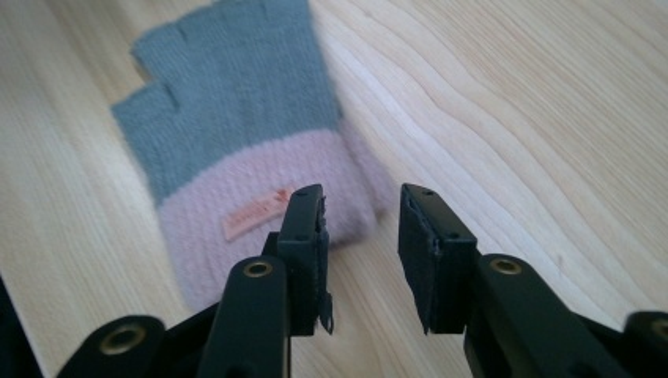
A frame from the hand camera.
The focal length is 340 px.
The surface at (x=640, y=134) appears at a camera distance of 175 millimeters.
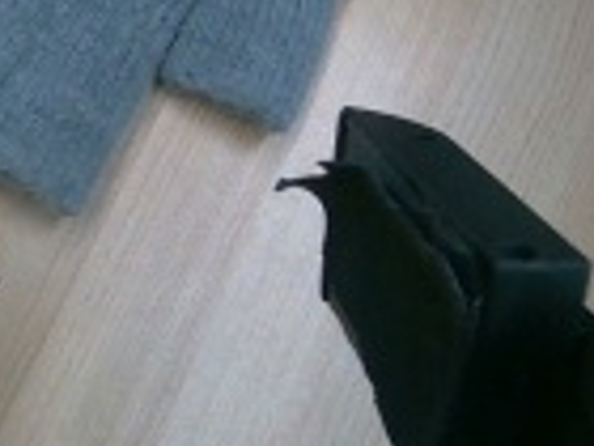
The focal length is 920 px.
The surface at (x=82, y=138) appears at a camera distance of 178 millimeters.
